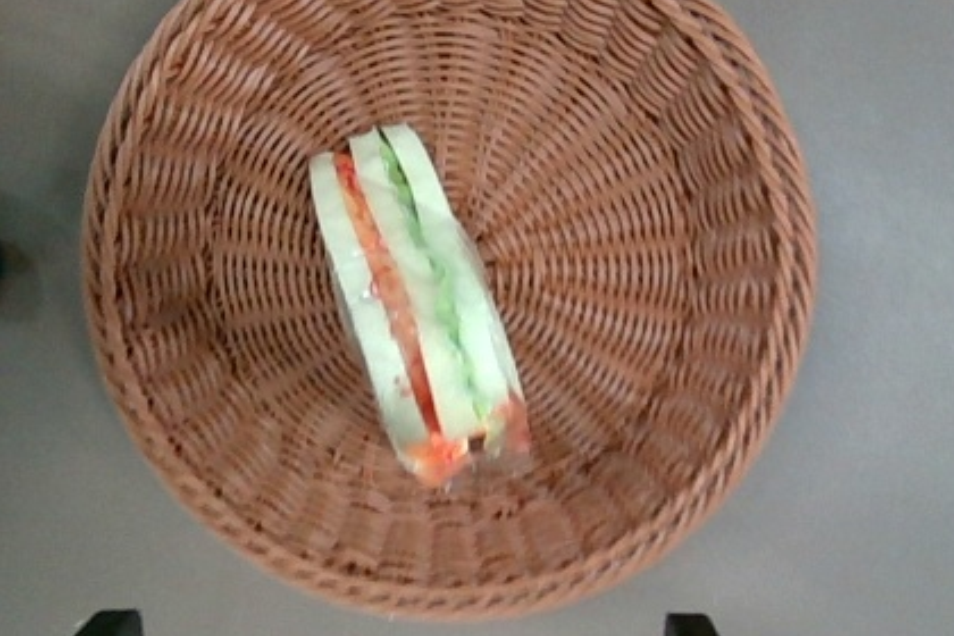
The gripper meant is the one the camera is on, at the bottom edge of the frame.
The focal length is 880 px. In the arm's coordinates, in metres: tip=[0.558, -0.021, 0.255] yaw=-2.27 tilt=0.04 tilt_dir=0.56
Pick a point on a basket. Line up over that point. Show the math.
Basket: at (598, 116)
Going straight down, the gripper lands at: (450, 441)
Offset right in the picture: about 0.059 m
Offset up in the picture: about 0.113 m
Picture right, in the arm's axes = (cos(yaw), sin(yaw)) = (cos(-2.27), sin(-2.27)) = (-0.644, -0.765)
Picture up, in the arm's axes = (-sin(yaw), cos(yaw)) = (0.765, -0.644)
Move = offset right * picture right + offset up * picture up = 0.059 * (-0.644, -0.765) + 0.113 * (0.765, -0.644) = (0.048, -0.118) m
Goal = tip + move = (0.558, -0.021) + (0.048, -0.118) = (0.606, -0.139) m
Length of the move = sqrt(0.048^2 + (-0.118)^2) = 0.127 m
Lined up before moving (within 0.02 m)? 0.127 >= 0.02, so no
